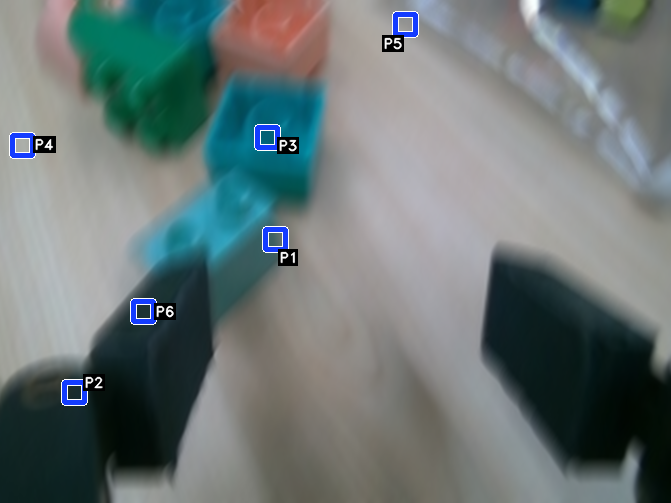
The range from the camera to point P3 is 13.5 cm.
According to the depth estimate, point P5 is 19.9 cm from the camera.
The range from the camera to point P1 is 13.1 cm.
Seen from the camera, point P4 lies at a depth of 16.1 cm.
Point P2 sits 5.7 cm from the camera.
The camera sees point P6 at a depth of 7.0 cm.
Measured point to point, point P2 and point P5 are 19.4 cm apart.
